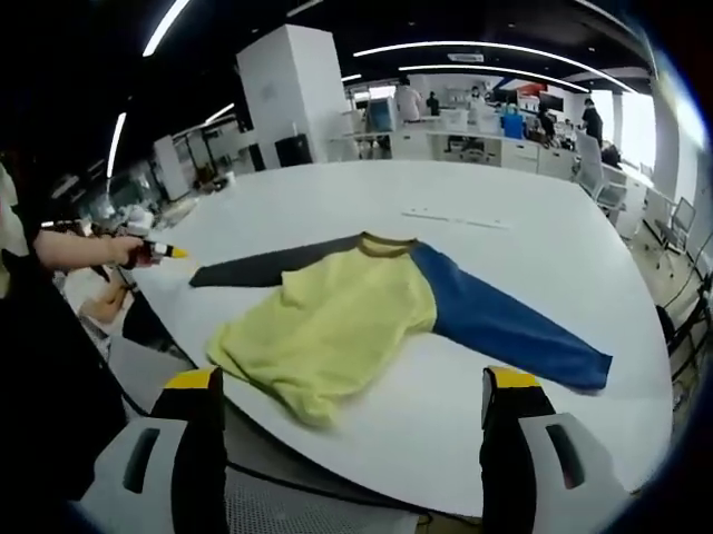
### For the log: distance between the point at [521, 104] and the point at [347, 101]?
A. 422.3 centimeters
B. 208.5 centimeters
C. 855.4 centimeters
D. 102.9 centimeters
A.

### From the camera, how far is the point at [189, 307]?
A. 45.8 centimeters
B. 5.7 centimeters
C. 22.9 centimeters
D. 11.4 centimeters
A.

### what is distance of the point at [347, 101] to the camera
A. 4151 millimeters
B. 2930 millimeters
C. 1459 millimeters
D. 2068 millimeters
B.

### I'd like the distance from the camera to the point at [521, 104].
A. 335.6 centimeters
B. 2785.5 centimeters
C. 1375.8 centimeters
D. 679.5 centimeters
A.

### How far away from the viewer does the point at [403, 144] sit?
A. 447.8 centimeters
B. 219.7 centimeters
B.

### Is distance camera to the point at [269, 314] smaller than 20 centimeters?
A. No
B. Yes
A.

